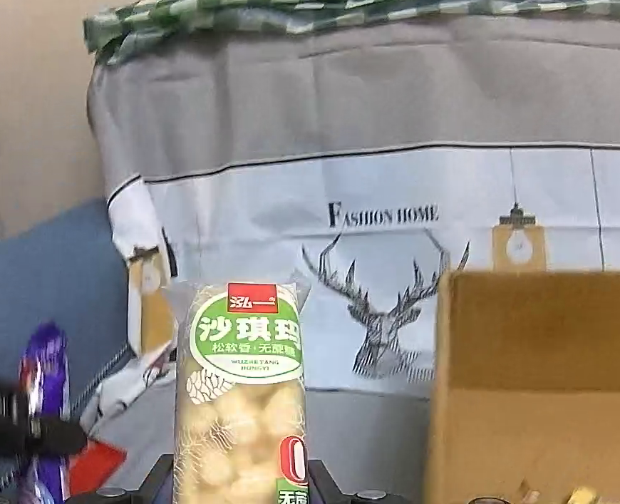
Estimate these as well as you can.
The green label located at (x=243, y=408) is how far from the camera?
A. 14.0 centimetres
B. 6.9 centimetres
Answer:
A. 14.0 centimetres
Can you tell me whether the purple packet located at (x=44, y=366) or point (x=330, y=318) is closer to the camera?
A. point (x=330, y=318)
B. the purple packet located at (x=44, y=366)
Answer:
B. the purple packet located at (x=44, y=366)
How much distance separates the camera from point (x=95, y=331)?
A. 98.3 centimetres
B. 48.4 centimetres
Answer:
B. 48.4 centimetres
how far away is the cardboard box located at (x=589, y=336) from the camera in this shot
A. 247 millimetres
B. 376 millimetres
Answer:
B. 376 millimetres
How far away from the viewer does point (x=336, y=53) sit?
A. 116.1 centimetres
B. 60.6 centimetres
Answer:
B. 60.6 centimetres
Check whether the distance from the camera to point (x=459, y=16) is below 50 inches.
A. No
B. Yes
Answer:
B. Yes
